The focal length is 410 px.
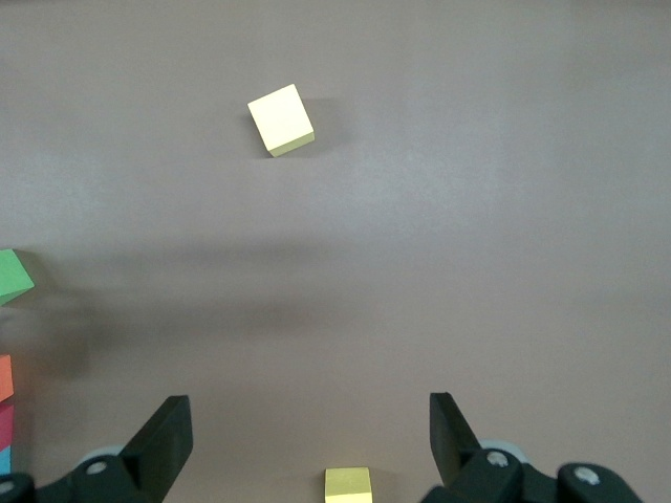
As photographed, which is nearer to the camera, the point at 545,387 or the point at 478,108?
the point at 478,108

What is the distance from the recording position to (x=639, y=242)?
55.8 centimetres

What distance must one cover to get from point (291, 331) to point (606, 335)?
44.6 cm

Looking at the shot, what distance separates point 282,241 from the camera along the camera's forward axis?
557 millimetres

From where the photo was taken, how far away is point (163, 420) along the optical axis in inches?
5.07

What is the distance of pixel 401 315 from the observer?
1.864ft

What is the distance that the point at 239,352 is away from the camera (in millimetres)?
572

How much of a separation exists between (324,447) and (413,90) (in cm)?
51.6

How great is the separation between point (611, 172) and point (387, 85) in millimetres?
328

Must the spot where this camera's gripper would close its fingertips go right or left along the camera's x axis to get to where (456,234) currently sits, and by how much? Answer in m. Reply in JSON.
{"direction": "right", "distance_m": 0.174}

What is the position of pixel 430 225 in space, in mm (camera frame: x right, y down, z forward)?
(126, -37, 556)

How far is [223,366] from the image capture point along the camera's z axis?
1.884 ft

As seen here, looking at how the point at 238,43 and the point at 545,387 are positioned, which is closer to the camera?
the point at 238,43

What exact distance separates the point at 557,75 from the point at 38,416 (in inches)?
34.13

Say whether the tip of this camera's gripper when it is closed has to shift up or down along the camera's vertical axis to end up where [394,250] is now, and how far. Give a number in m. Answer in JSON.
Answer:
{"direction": "up", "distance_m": 0.063}

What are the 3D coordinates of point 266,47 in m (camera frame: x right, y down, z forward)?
(-0.094, -0.271, 0.532)

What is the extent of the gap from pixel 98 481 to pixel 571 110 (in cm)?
62.9

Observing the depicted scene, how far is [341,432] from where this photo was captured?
585mm

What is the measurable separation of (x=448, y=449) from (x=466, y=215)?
0.47 meters

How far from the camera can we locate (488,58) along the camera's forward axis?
533 mm

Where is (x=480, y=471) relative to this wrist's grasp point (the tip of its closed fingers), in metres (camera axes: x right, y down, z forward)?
(0.046, -0.006, -0.064)

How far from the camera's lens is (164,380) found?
576 mm

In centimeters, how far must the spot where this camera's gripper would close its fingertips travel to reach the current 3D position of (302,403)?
44.7

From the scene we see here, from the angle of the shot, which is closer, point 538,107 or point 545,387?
point 538,107

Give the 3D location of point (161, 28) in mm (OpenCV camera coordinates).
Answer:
(-231, -295, 528)
